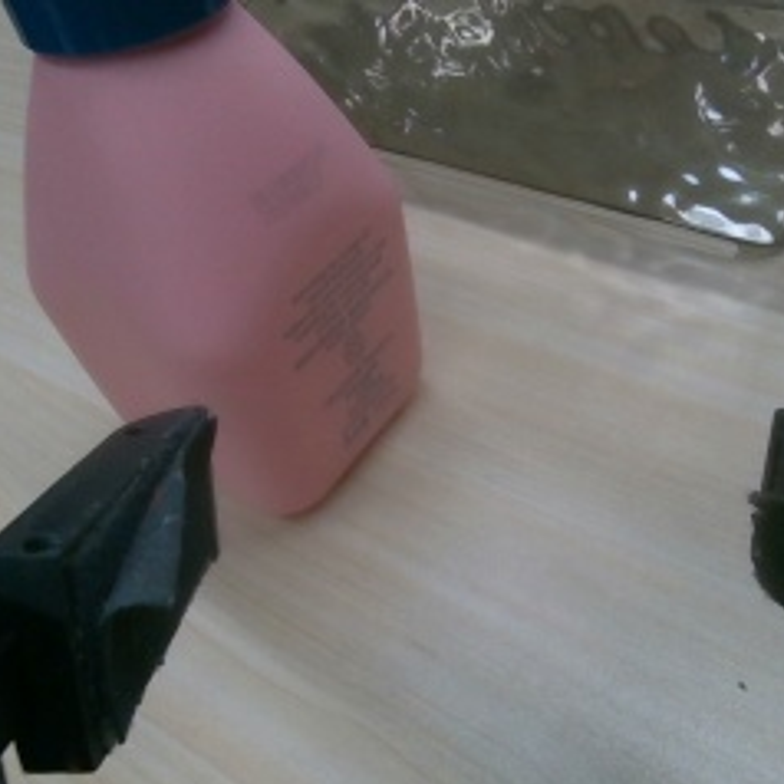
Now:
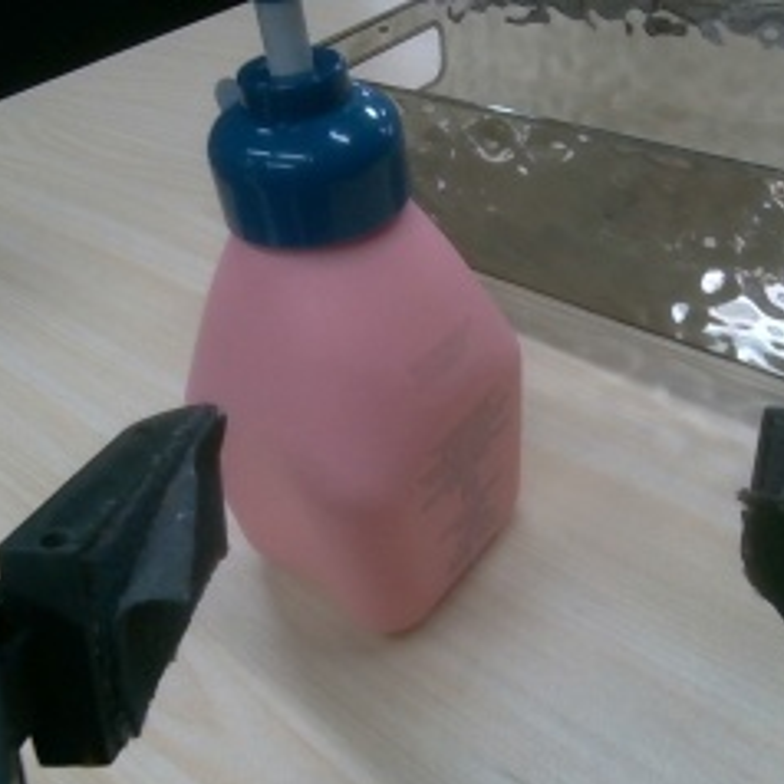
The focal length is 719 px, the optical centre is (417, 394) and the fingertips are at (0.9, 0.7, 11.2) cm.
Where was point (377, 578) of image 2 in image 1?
[258, 450]
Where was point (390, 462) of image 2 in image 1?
[245, 310]
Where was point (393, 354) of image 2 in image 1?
[232, 180]
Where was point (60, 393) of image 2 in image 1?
out of view
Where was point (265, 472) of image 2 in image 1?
[108, 334]
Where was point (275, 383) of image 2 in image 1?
[102, 226]
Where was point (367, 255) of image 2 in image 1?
[186, 60]
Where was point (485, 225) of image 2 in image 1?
[385, 101]
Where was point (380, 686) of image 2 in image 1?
[278, 570]
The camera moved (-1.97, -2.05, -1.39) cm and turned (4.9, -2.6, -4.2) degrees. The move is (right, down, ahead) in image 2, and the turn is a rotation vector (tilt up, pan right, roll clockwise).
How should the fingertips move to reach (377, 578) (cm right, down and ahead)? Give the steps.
Same point in image 1: (258, 450)
Lens distortion: small
With the camera's turn undone = (258, 450) rotated by (-4.9, 2.6, 4.2) degrees = (285, 501)
Shift in x = 285 - 377 = -92 px
Pixels from centre = 285 - 417 = -132 px
Depth = (focal length · move right - pixels from centre · move ahead) / shift = (719 · (-1.97) - (-132) · (-1.39)) / (-92) = (-1416.43 - 183.48) / (-92) = -1599.91 / (-92) = 17.4 cm
Right of the camera = (x - centre x) · depth / focal length = (377 - 417) · 17.4 / 719 = -1.0 cm
Down from the camera = (y - centre y) · depth / focal length = (578 - 394) · 17.4 / 719 = 4.5 cm
From the fingertips = (right, down, depth) - fingertips = (-1.0, 4.5, 17.4) - (0.9, 0.7, 11.2) = (-1.9, 3.8, 6.2) cm
Is that point where the fingertips would close? no
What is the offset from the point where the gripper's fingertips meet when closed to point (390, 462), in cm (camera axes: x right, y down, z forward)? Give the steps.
Same point in image 1: (245, 310)
Lens distortion: small
With the camera's turn undone = (245, 310) rotated by (-4.9, 2.6, 4.2) degrees = (284, 361)
Shift in x = 284 - 390 = -106 px
Pixels from centre = 284 - 417 = -133 px
Depth = (focal length · move right - pixels from centre · move ahead) / shift = (719 · (-1.97) - (-133) · (-1.39)) / (-106) = (-1416.43 - 184.87) / (-106) = -1601.3 / (-106) = 15.1 cm
Right of the camera = (x - centre x) · depth / focal length = (390 - 417) · 15.1 / 719 = -0.6 cm
Down from the camera = (y - centre y) · depth / focal length = (462 - 394) · 15.1 / 719 = 1.4 cm
From the fingertips = (right, down, depth) - fingertips = (-0.6, 1.4, 15.1) - (0.9, 0.7, 11.2) = (-1.5, 0.7, 3.9) cm
Is that point where the fingertips would close? no
